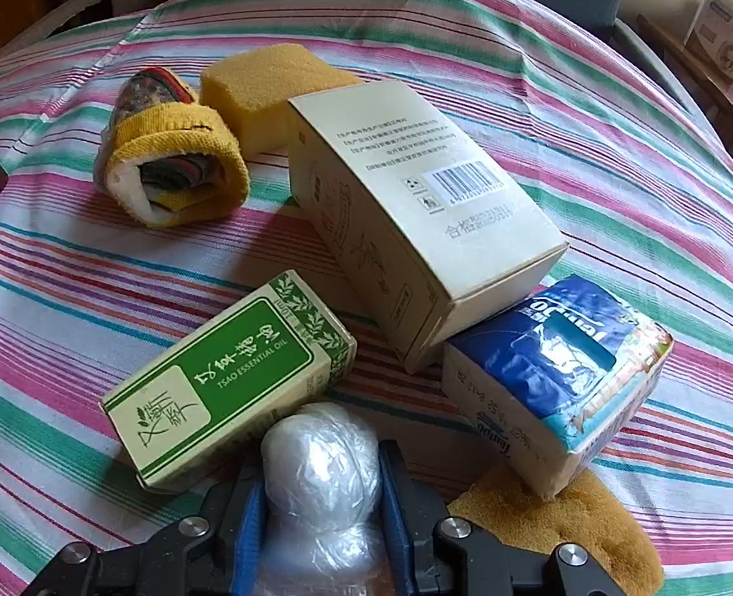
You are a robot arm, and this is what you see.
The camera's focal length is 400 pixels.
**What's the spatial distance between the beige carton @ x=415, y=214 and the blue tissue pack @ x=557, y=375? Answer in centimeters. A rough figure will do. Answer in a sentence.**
Measured in 3D, the distance from the beige carton @ x=415, y=214 to the blue tissue pack @ x=557, y=375 is 6 cm.

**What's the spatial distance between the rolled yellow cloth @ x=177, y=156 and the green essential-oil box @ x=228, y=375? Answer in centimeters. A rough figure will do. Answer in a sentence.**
Measured in 3D, the distance from the rolled yellow cloth @ x=177, y=156 to the green essential-oil box @ x=228, y=375 is 9 cm.

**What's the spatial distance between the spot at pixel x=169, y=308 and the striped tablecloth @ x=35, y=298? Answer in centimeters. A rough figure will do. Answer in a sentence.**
Measured in 3D, the distance from the spot at pixel x=169, y=308 to the striped tablecloth @ x=35, y=298 is 7 cm.

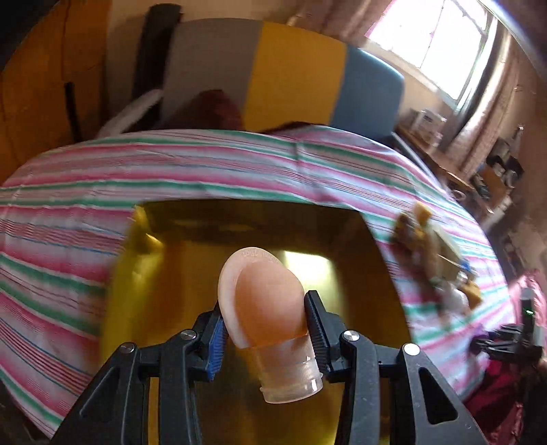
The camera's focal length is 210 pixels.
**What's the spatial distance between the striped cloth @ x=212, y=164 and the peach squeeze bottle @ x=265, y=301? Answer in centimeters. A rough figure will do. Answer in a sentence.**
Measured in 3D, the distance from the striped cloth @ x=212, y=164 to the peach squeeze bottle @ x=265, y=301 is 29 cm.

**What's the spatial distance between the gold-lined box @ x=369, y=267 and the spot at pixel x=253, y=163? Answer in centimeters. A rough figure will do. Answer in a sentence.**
Measured in 3D, the distance from the gold-lined box @ x=369, y=267 to the spot at pixel x=253, y=163 is 26 cm.

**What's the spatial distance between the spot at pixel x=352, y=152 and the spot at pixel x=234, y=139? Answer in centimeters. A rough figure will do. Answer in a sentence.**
Measured in 3D, the distance from the spot at pixel x=352, y=152 to the spot at pixel x=234, y=139 is 26 cm.

